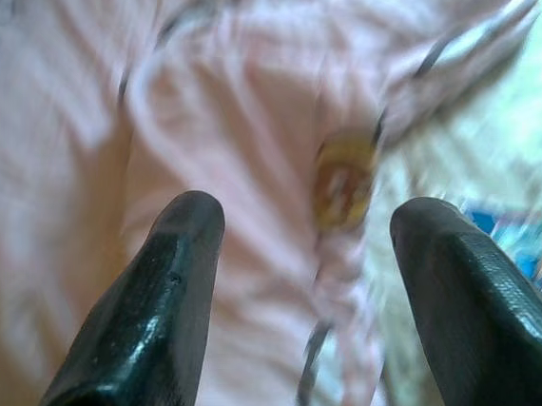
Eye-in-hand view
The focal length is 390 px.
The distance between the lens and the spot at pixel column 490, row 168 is 15.8 in.
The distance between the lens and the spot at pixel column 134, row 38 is 14.8 in.
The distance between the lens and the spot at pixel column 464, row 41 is 15.3 in.
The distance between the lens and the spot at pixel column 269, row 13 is 13.1 in.
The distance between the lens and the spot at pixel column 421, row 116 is 15.6 in.
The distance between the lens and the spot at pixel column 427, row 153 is 15.6 in.
